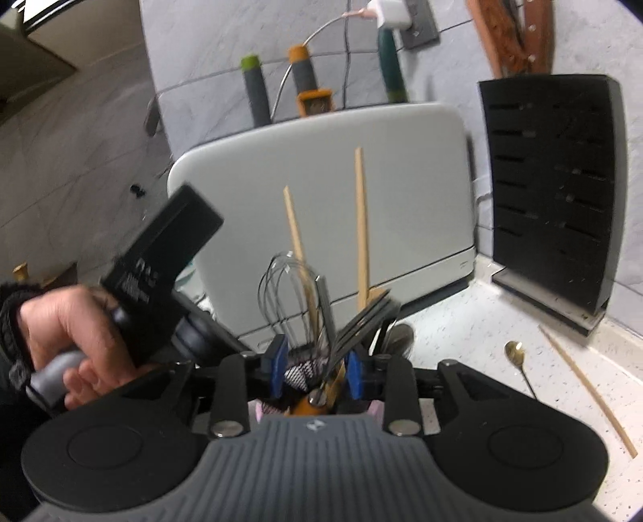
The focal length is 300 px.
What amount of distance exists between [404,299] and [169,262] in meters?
0.328

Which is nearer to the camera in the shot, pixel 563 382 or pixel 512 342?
pixel 563 382

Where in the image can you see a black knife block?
[554,192]

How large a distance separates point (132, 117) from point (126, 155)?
121mm

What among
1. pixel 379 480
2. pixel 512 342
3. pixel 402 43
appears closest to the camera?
pixel 379 480

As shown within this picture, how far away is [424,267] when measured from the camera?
0.394 m

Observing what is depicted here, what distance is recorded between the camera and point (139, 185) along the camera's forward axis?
769 mm

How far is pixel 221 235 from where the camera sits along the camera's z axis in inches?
11.59

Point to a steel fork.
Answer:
(361, 321)

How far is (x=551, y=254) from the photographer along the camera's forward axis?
0.245 meters

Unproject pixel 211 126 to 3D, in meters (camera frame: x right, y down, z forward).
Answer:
(-0.151, -0.205, 0.378)

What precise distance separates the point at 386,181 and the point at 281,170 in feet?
0.404

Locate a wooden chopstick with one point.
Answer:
(590, 386)

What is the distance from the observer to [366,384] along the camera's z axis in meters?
0.093

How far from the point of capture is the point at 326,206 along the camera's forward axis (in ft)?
1.048

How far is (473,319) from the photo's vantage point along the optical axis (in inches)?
14.27

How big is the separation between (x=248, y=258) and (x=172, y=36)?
0.360 metres

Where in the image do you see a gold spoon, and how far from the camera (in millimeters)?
[516, 353], 278 millimeters

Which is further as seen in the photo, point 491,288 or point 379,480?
point 491,288

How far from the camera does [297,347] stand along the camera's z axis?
14.71 inches

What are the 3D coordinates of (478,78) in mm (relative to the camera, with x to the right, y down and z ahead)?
(210, -251, 294)
